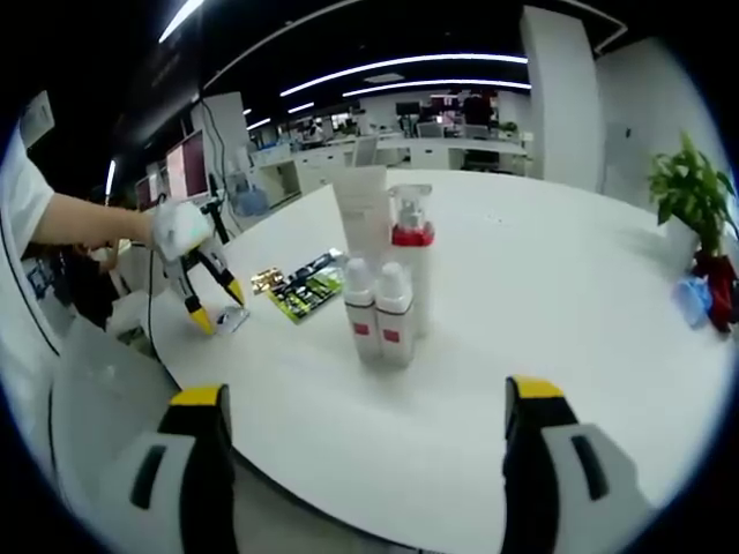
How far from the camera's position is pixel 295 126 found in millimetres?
4568

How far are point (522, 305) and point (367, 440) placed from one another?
257mm

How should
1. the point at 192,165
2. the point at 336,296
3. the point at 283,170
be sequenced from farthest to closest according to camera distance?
the point at 283,170
the point at 192,165
the point at 336,296

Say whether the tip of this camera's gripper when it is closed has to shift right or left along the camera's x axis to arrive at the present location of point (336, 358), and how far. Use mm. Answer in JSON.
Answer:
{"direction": "left", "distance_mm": 46}

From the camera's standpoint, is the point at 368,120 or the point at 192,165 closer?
the point at 192,165

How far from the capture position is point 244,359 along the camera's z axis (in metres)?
0.275

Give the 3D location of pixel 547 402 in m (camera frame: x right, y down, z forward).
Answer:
(0.074, 0.052, 0.068)

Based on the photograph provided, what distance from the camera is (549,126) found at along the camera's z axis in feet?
5.024

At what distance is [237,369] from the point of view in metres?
0.260

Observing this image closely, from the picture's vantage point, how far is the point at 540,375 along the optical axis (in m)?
0.192

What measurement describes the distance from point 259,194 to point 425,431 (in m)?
3.765

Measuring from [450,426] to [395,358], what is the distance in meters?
0.090

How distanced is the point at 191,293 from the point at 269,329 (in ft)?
0.432

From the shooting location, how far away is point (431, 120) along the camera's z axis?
3963mm

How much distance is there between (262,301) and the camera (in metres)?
0.373

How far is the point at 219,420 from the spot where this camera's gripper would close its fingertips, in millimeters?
91

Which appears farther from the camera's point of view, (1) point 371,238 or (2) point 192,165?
(2) point 192,165

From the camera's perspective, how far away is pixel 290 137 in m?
4.540

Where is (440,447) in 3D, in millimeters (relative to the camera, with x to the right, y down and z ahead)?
(63, 147, 163)

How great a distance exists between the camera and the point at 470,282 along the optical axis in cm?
33.9

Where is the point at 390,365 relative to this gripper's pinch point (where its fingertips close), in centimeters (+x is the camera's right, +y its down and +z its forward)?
(1.4, 4.0, 11.9)

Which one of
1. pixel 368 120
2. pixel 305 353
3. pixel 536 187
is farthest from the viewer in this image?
pixel 368 120

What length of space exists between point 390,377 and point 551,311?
0.236 meters

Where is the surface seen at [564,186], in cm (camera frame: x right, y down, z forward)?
(84.9, -38.7, 73.3)

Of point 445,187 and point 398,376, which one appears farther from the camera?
point 445,187

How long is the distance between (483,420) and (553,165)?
270.6cm

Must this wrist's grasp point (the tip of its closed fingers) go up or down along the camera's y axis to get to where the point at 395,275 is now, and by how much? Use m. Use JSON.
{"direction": "up", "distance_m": 0.056}
